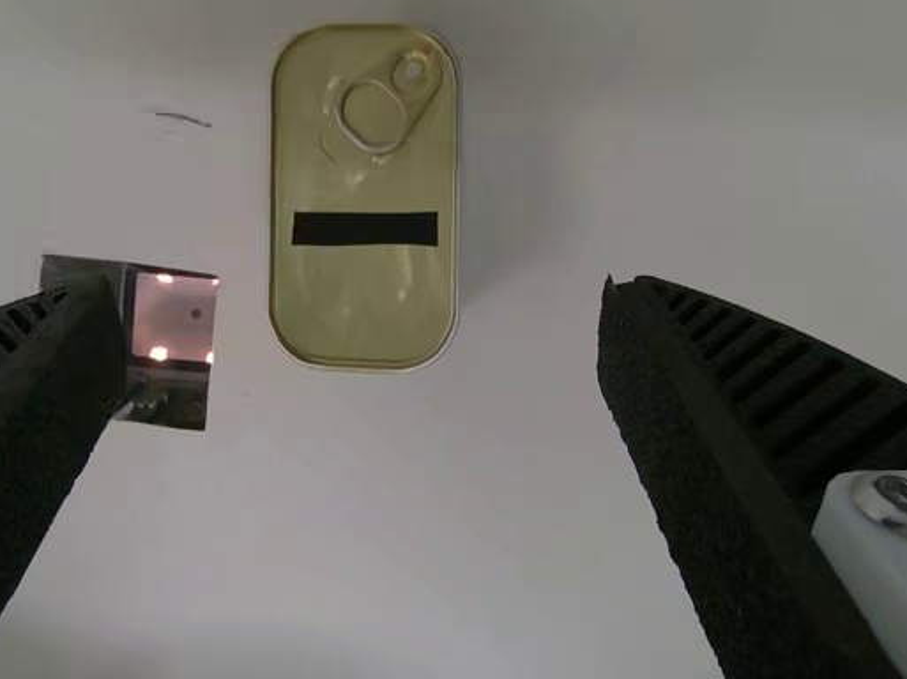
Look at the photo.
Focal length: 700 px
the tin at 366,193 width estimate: 5.5 cm
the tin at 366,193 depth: 20.4 cm
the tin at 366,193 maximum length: 10.0 cm
